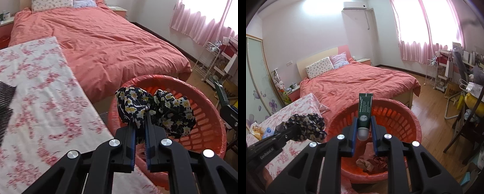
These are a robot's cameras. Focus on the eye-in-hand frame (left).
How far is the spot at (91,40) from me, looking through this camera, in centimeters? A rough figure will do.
99 cm.

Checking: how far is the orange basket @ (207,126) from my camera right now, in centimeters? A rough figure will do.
31 cm.

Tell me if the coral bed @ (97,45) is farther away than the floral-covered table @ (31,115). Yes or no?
Yes.

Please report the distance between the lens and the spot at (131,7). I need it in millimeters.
2633 mm.

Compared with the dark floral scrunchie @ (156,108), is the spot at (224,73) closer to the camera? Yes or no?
No.

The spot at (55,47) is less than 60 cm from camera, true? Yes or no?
Yes.

